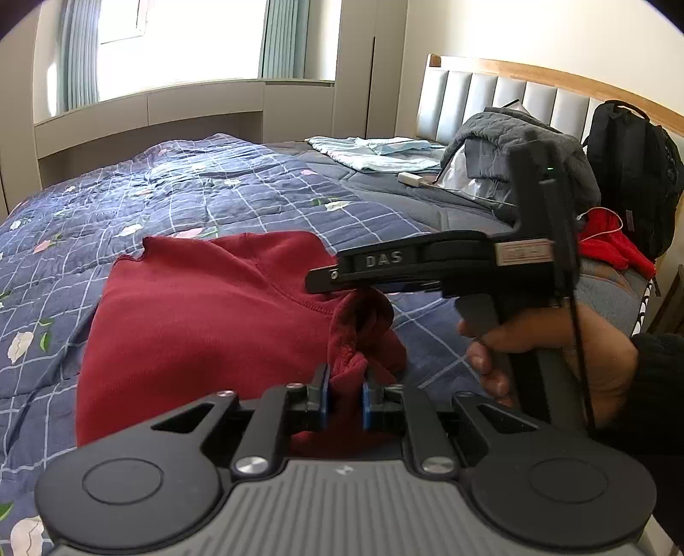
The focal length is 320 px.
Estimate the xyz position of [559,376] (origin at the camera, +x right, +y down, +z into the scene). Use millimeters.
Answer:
(128, 49, 155)

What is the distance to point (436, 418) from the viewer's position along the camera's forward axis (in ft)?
0.257

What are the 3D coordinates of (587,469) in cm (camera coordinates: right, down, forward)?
(5.3, 3.8, 4.7)

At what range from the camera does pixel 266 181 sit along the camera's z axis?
628 mm

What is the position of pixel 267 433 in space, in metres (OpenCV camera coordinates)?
(-0.020, 0.034, 0.072)

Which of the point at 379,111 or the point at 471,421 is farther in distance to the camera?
the point at 379,111

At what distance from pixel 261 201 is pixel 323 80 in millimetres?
1666

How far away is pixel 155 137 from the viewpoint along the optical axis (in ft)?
4.676

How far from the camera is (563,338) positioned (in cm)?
14.6

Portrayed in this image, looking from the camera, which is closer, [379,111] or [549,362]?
[549,362]

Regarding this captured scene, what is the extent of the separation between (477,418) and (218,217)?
483mm

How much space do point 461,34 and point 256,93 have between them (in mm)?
1291

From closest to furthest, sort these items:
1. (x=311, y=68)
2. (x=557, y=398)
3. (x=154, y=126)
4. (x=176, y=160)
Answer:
1. (x=557, y=398)
2. (x=176, y=160)
3. (x=154, y=126)
4. (x=311, y=68)

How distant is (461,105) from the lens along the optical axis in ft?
4.407

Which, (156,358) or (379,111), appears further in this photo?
(379,111)

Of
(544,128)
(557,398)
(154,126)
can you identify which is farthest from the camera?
(154,126)

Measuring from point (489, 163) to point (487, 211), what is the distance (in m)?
0.119

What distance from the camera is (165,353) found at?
16.1 centimetres

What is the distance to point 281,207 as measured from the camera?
51.1cm

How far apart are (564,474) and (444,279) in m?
0.130

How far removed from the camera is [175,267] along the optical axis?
0.263 metres

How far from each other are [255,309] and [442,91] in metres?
1.733

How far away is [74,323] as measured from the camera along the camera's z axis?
0.249 metres
